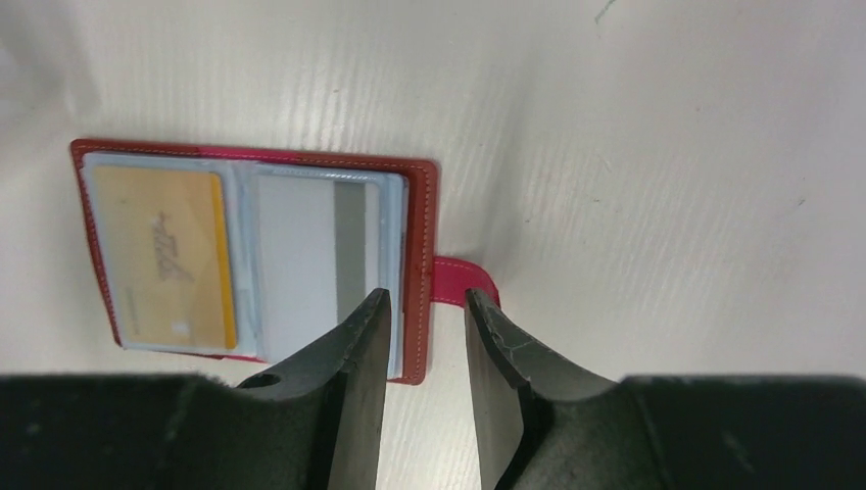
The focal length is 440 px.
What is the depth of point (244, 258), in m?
0.192
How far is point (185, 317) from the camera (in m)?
0.205
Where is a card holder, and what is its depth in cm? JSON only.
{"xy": [247, 286], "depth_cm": 19.6}
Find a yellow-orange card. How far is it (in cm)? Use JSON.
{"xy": [160, 211], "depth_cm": 18.8}
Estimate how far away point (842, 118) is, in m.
0.159
